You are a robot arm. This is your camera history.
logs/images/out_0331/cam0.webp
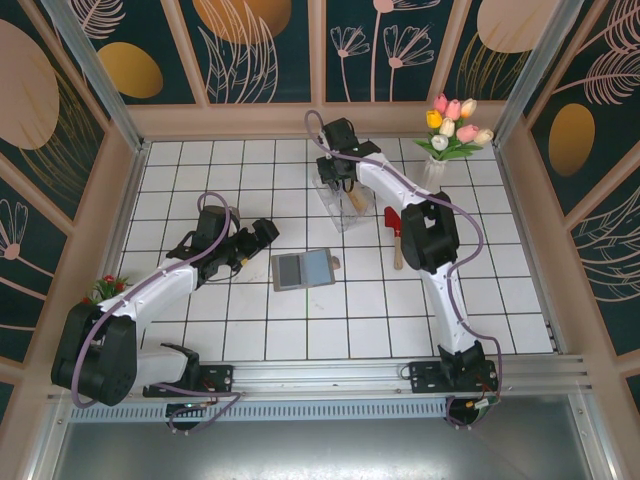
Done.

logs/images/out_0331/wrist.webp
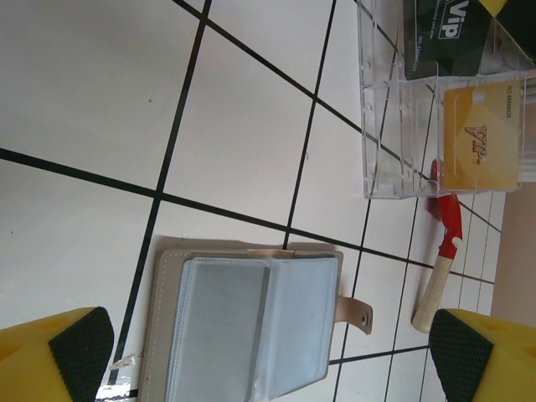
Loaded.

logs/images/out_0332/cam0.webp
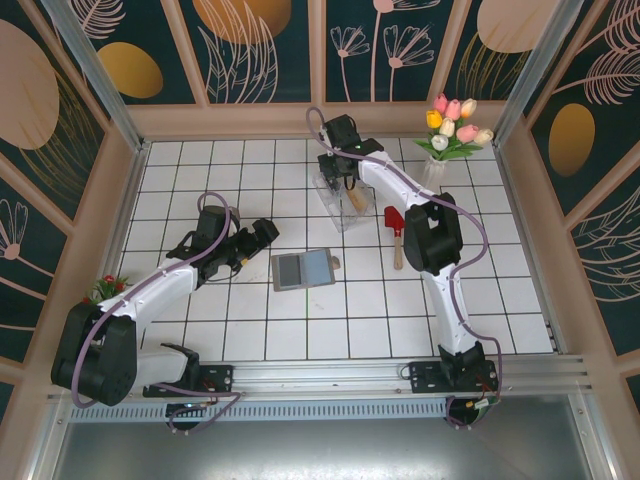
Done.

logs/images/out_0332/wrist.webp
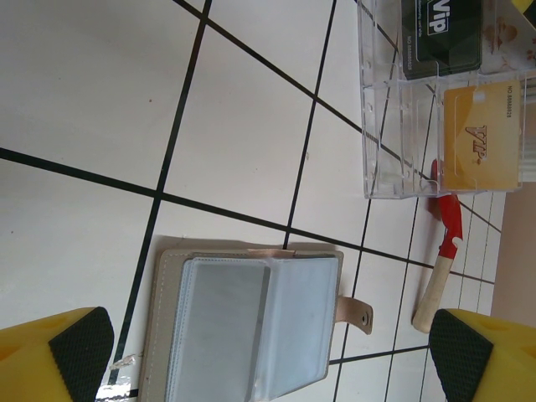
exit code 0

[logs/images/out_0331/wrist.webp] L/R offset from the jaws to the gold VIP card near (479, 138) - Right by 0.18 m
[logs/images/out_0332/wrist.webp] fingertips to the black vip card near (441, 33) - 0.27 m
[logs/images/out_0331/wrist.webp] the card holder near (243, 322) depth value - 0.20 m
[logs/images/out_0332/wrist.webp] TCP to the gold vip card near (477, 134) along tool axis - 0.21 m
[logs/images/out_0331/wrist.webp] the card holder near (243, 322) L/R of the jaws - Left
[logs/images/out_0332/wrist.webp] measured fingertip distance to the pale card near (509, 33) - 0.31 m
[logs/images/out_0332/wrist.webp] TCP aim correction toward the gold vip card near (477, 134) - Right by 0.18 m and up by 0.00 m
